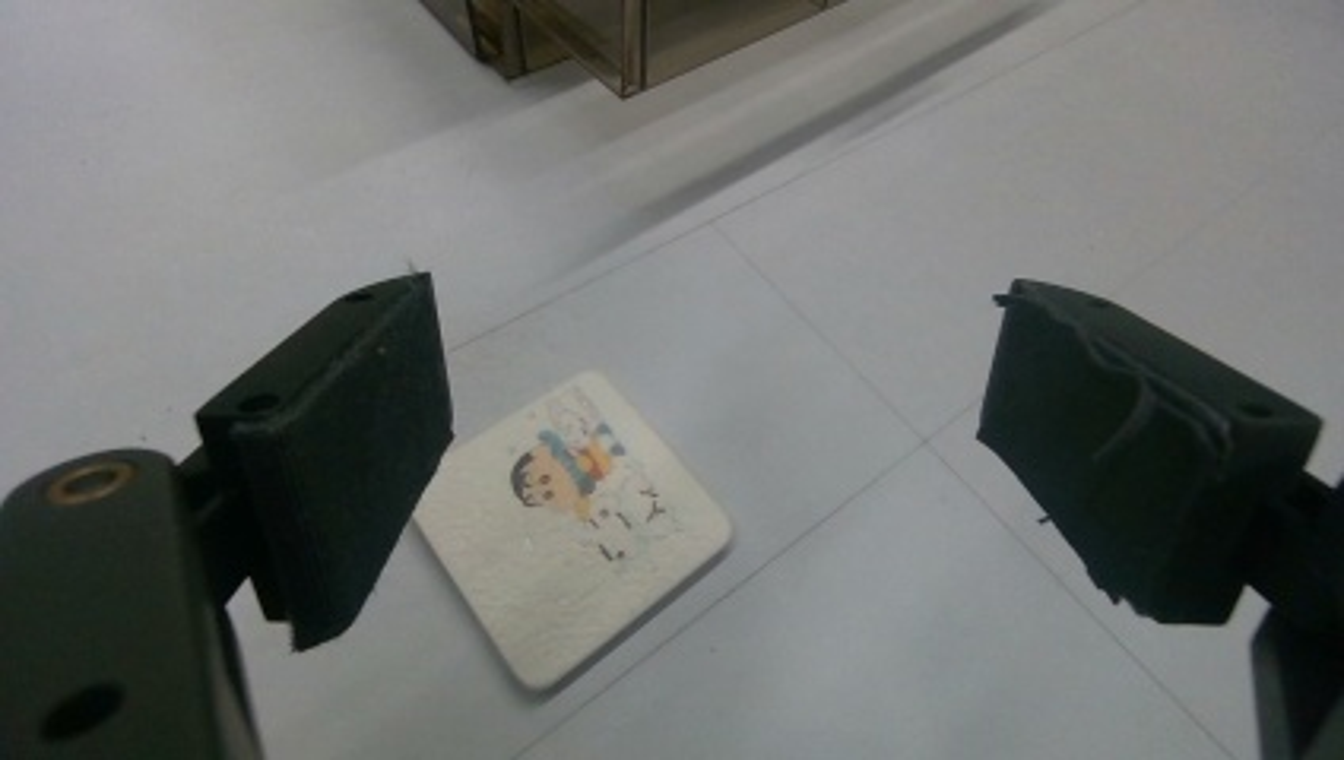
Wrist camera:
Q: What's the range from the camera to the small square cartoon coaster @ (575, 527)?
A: Roughly 15.6 centimetres.
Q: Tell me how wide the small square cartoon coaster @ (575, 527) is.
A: Roughly 5.6 centimetres.
